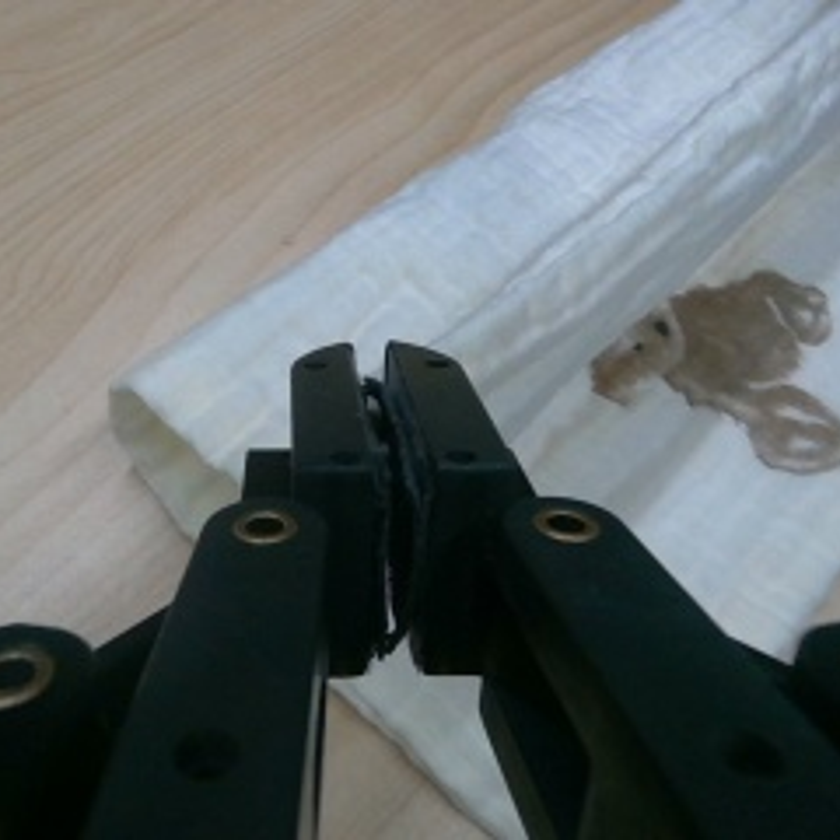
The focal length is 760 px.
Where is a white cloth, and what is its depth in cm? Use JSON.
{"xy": [642, 187], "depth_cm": 18.2}
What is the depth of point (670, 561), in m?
0.179
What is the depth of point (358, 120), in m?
0.249
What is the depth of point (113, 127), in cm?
24.3
